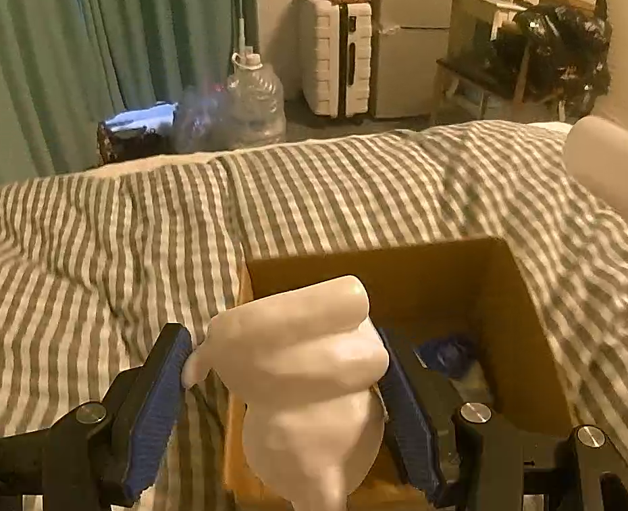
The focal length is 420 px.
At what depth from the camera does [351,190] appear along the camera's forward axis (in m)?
0.50

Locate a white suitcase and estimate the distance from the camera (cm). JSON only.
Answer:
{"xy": [335, 55], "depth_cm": 175.2}

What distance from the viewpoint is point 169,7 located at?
69.83 inches

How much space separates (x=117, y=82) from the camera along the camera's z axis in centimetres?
193.3

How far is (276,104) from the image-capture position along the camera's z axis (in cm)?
168.1

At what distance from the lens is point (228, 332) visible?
97 millimetres

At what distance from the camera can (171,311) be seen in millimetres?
383

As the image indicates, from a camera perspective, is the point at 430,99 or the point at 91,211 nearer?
the point at 91,211

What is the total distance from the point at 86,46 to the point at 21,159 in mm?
895

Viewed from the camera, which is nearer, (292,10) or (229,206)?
(229,206)

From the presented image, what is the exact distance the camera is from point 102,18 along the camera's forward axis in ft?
5.49

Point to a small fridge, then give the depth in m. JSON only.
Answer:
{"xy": [410, 42], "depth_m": 1.789}

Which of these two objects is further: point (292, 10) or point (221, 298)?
point (292, 10)

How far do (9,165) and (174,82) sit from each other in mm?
1239

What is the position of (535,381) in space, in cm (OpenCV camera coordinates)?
(16.4, 9.5, 26.3)

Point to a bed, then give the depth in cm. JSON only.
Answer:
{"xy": [40, 278], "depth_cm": 38.1}

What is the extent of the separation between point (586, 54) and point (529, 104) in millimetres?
324

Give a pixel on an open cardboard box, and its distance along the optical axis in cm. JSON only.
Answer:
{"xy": [534, 325], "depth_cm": 27.4}

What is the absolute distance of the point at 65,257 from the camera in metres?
0.43

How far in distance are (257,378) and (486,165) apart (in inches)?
18.74

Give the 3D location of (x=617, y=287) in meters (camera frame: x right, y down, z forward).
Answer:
(0.285, 0.036, 0.310)
